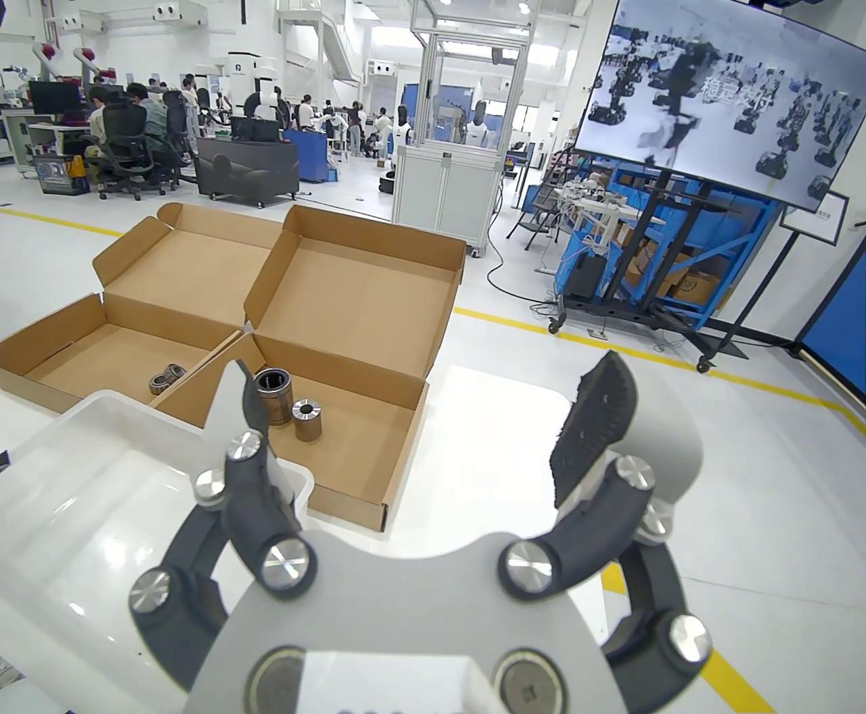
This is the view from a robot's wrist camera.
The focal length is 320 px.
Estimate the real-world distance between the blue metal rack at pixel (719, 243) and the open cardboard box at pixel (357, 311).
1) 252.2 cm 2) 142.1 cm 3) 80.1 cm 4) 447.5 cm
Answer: 1) 252.2 cm
